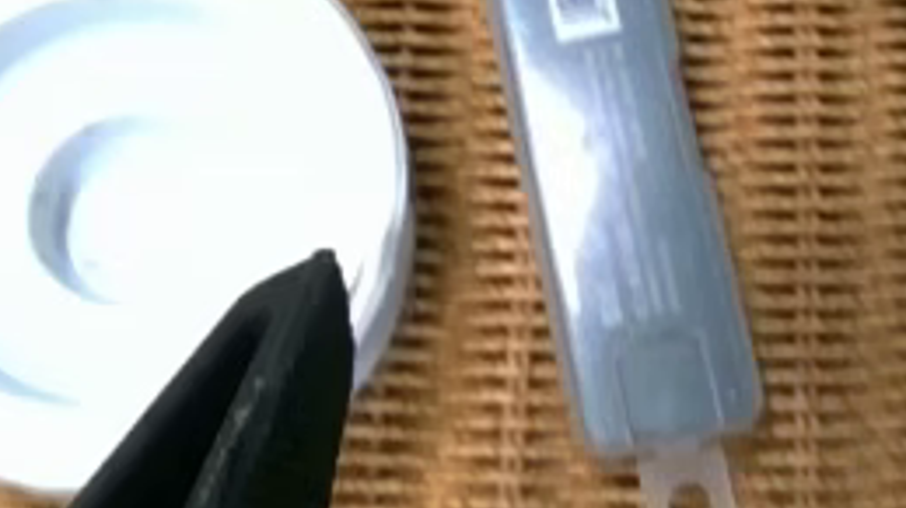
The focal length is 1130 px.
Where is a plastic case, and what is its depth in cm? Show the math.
Position in the image: (613, 162)
Edges: (528, 224), (712, 181)
Apparent size = sqrt((712 - 528)^2 + (224 - 181)^2) = 189 px
True size ≈ 3.6 cm
Depth = focal length * true size / apparent size = 1130 * 3.6 / 189 = 21.5 cm
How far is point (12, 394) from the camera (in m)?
0.190
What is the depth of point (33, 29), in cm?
20.5
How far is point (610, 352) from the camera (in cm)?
20.9
